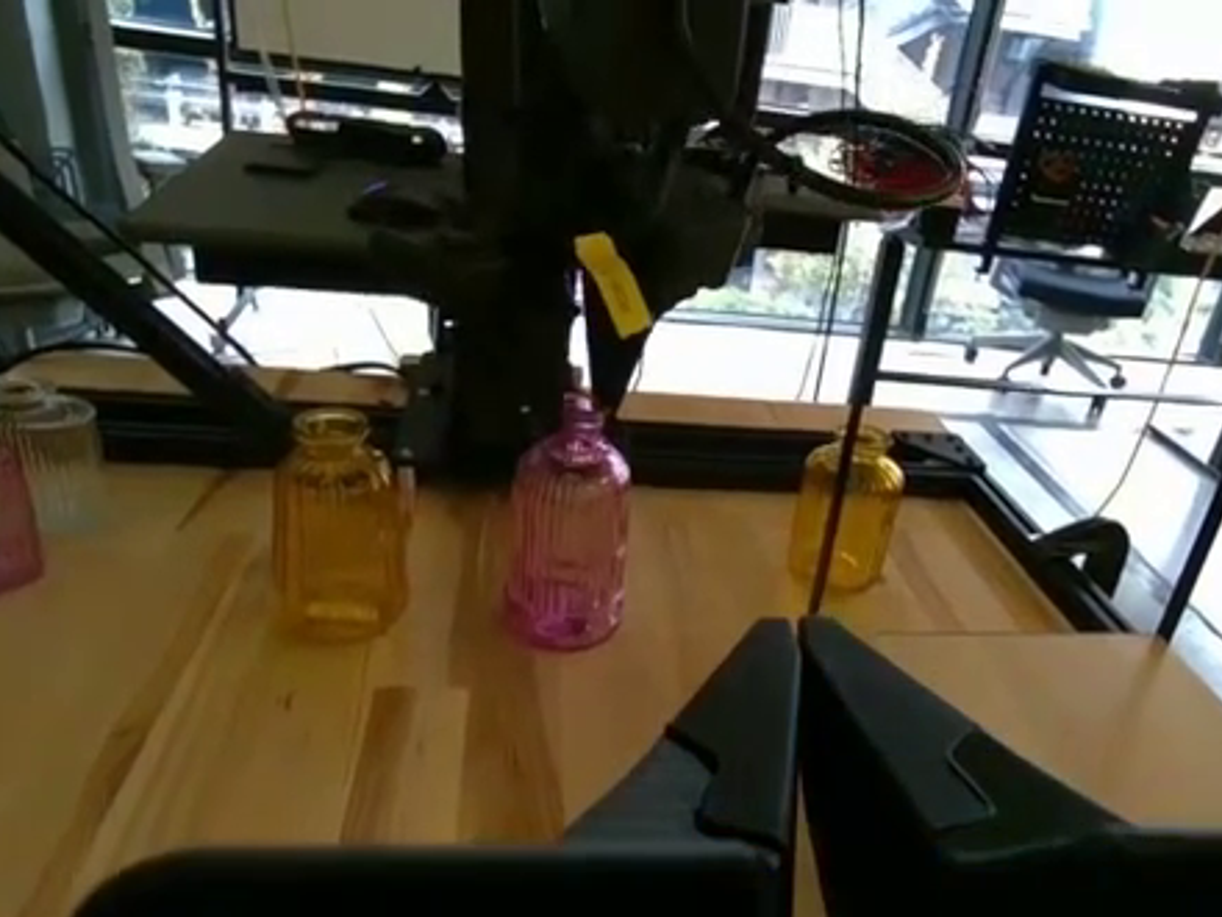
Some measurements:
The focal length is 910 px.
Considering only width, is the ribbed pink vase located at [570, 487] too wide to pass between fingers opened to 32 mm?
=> yes
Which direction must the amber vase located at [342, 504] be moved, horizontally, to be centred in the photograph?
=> right
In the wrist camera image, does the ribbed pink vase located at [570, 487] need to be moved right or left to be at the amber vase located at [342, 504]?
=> left
